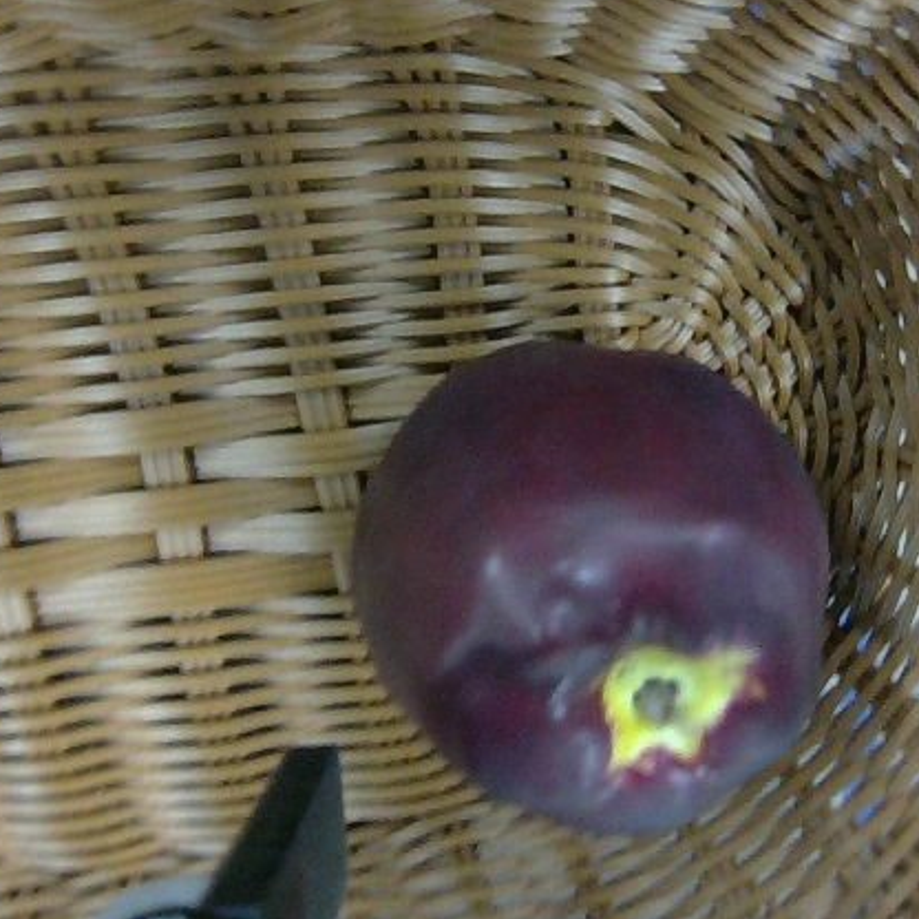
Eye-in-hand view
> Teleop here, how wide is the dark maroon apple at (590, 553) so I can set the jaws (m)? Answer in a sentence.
Edge to edge, the dark maroon apple at (590, 553) spans 0.077m.
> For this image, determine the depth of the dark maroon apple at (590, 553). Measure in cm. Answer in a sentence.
The distance between the lens and the dark maroon apple at (590, 553) is 14.2cm.
